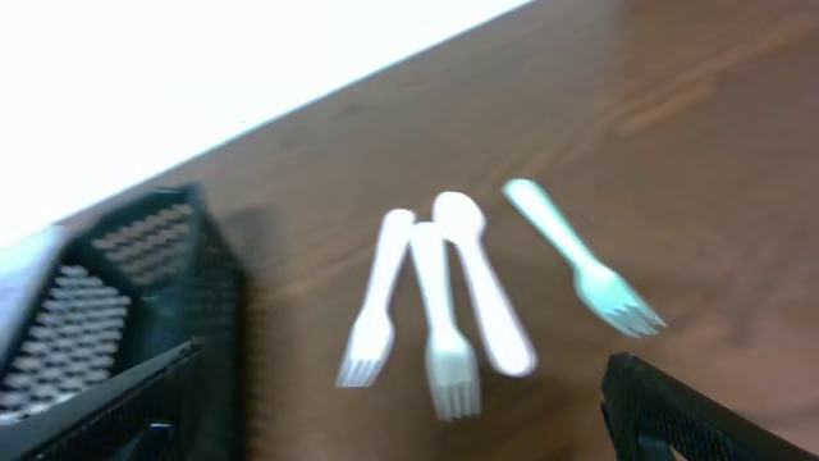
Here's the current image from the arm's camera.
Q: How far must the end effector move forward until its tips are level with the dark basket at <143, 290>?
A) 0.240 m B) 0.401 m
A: A)
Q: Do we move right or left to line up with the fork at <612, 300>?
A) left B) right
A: B)
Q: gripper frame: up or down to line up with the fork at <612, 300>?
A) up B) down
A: B)
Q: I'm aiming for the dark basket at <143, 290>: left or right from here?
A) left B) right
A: A)
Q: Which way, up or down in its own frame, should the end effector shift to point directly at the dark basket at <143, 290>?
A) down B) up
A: A)
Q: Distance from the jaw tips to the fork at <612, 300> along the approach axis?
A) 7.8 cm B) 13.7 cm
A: B)
